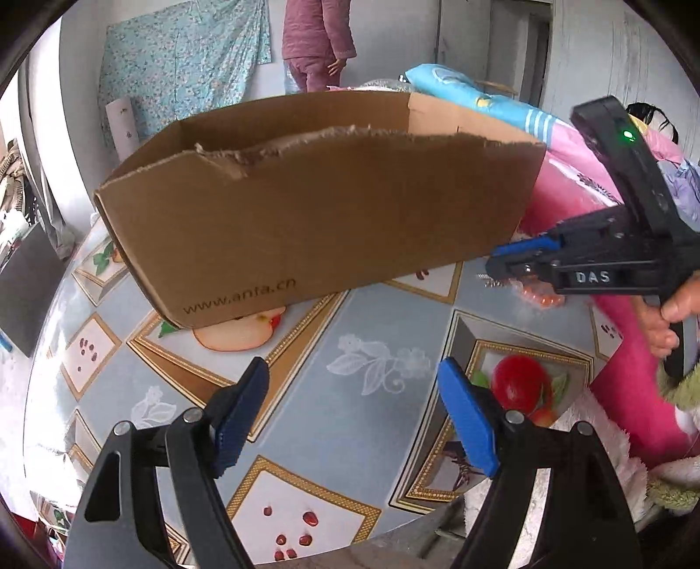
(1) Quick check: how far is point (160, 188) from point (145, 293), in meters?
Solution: About 0.070 m
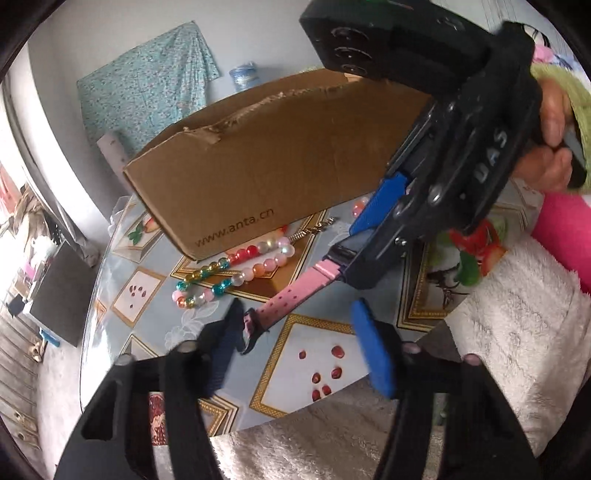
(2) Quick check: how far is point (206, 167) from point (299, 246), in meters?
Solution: About 0.096 m
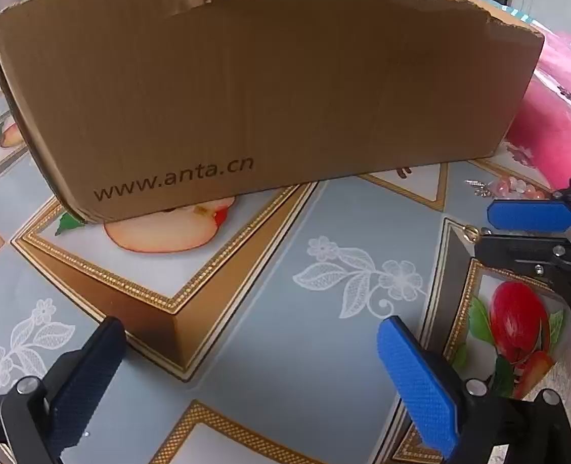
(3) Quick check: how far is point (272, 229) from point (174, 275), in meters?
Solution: About 0.050 m
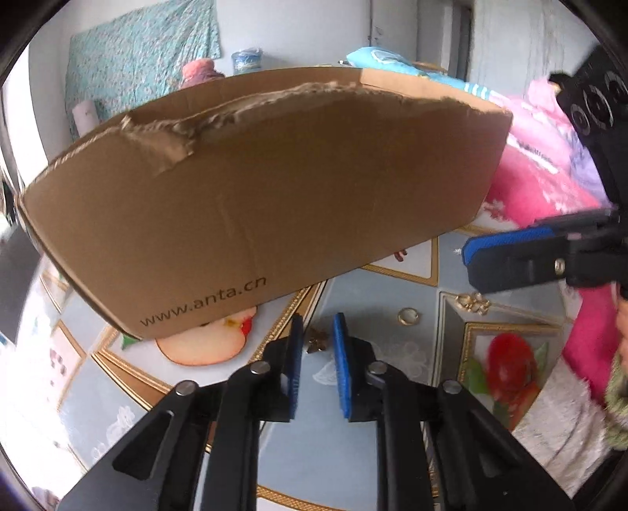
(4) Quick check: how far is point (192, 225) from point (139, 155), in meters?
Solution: About 0.035 m
